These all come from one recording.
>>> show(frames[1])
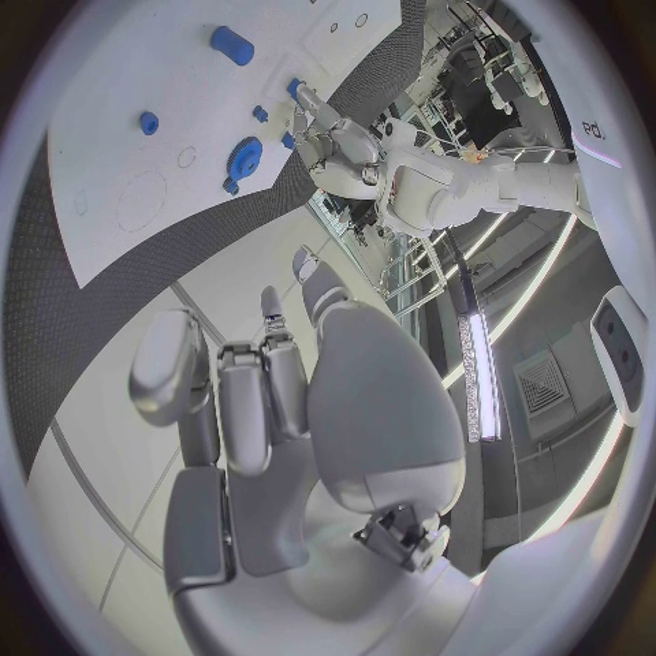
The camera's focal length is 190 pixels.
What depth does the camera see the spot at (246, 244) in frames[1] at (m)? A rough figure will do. 1.01 m
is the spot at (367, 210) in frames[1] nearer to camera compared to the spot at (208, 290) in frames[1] no
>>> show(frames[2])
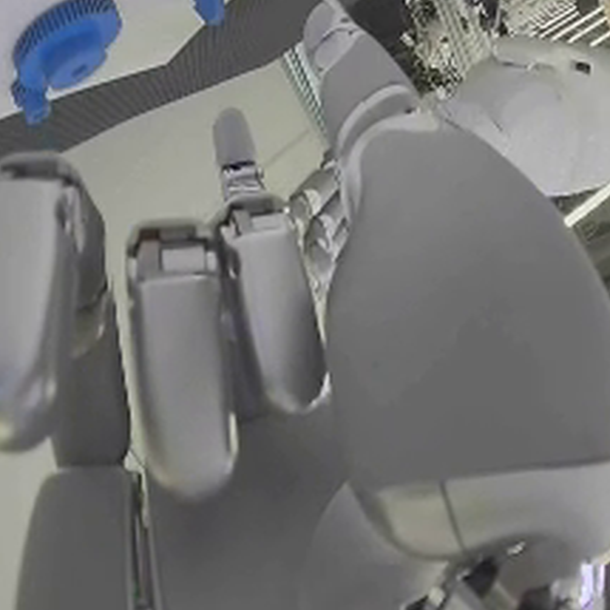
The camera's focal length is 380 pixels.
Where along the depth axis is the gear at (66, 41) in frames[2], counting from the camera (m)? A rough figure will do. 0.16 m
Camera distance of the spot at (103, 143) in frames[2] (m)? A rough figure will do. 0.88 m
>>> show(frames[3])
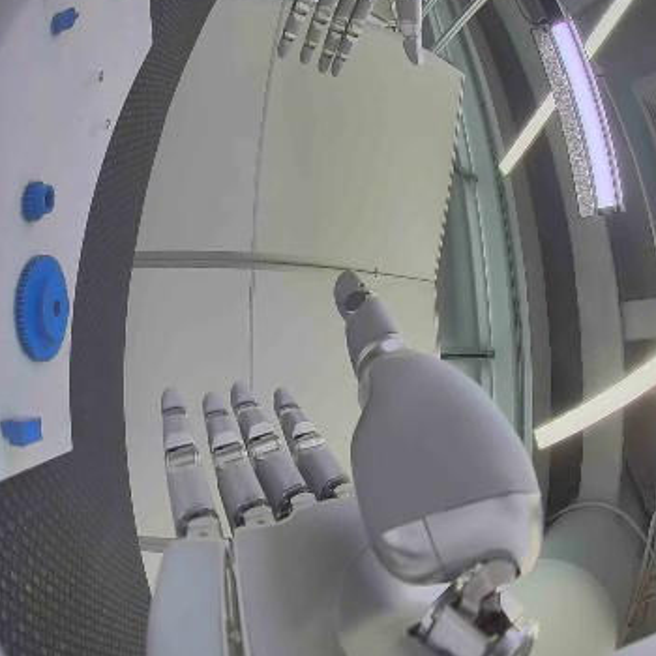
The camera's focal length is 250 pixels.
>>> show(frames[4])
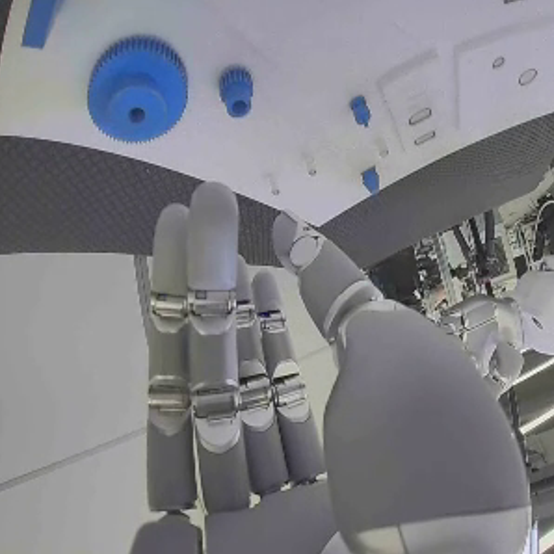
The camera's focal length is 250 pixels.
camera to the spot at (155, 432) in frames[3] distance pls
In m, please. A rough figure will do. 0.67 m
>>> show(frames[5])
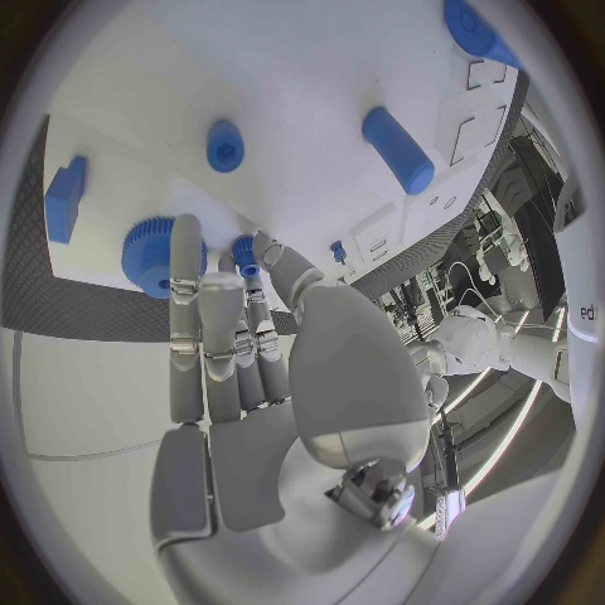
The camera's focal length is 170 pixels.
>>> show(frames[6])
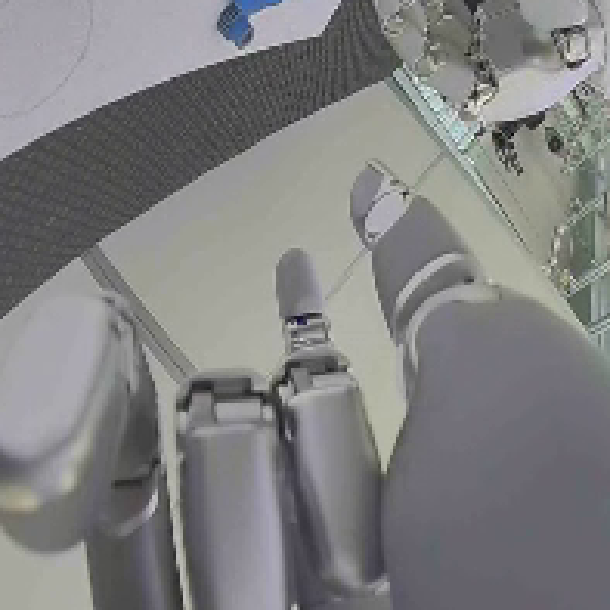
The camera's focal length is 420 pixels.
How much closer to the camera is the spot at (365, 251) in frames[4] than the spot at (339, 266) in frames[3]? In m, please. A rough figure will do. 0.28 m
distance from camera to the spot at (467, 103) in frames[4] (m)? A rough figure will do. 0.19 m
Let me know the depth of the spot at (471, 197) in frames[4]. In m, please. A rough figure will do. 0.42 m
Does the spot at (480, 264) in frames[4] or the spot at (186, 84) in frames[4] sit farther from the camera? the spot at (480, 264) in frames[4]
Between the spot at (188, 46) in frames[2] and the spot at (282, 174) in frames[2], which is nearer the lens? the spot at (188, 46) in frames[2]
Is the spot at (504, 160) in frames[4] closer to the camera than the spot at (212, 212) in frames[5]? no
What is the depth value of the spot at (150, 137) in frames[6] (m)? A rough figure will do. 0.33 m
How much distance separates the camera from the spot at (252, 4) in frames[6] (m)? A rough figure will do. 0.27 m
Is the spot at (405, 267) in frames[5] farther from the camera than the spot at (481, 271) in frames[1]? no
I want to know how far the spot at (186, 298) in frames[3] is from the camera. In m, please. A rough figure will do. 0.74 m
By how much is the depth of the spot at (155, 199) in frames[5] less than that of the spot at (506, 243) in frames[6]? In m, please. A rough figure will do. 1.27 m
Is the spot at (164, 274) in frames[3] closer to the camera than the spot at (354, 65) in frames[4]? no
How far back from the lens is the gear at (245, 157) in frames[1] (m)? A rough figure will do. 0.21 m
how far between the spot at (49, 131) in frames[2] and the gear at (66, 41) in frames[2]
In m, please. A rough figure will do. 0.18 m
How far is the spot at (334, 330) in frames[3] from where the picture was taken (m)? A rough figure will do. 0.86 m
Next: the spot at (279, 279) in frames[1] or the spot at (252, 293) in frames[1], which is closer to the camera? the spot at (252, 293) in frames[1]
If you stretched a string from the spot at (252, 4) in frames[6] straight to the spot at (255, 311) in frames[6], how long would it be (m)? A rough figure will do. 0.78 m
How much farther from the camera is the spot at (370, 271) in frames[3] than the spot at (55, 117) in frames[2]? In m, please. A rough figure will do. 0.64 m
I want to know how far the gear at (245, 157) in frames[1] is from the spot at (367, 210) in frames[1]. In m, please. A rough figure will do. 1.87 m
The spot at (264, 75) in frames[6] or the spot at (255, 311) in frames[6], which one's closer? the spot at (264, 75) in frames[6]
